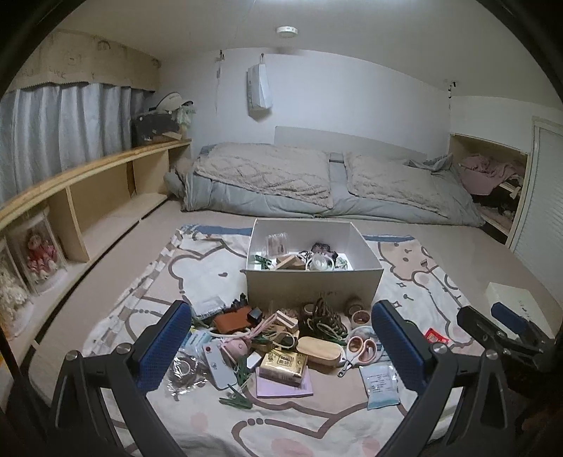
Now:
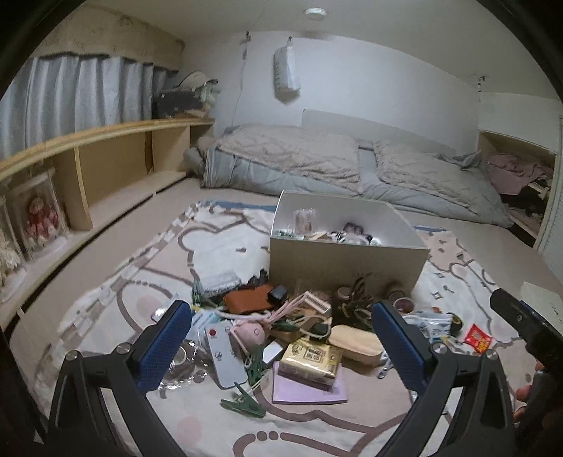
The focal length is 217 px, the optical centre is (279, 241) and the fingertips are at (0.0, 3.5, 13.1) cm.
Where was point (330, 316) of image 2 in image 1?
[297, 330]
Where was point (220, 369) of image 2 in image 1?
[216, 375]
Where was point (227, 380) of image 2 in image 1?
[222, 383]
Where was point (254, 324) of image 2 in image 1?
[238, 340]
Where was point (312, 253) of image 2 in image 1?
[281, 279]
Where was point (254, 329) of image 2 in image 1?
[238, 344]
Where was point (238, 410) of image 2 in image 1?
[232, 404]
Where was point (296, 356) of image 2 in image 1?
[271, 362]
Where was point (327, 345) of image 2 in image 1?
[295, 352]
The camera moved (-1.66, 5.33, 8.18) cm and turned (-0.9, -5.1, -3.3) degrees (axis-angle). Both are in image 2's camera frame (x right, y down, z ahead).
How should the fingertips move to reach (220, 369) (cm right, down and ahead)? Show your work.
Same point in image 1: (216, 375)
Lens distortion: too large to triangulate
Estimated depth ≈ 21.6 cm
Right of the camera ≈ -7.0 cm
Down from the camera ≈ 15.1 cm
Offset = (right, down, depth) - fingertips = (-7.0, 15.1, 21.6) - (0.0, 3.5, 13.1) = (-7.0, 11.6, 8.5) cm
Would the fingertips close on that exact spot? no
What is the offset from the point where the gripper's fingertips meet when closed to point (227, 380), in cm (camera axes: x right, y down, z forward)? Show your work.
Same point in image 1: (222, 383)
Lens distortion: too large to triangulate
Estimated depth ≈ 21.3 cm
Right of the camera ≈ -6.2 cm
Down from the camera ≈ 16.5 cm
Offset = (right, down, depth) - fingertips = (-6.2, 16.5, 21.3) - (0.0, 3.5, 13.1) = (-6.2, 13.0, 8.2) cm
Would the fingertips close on that exact spot? no
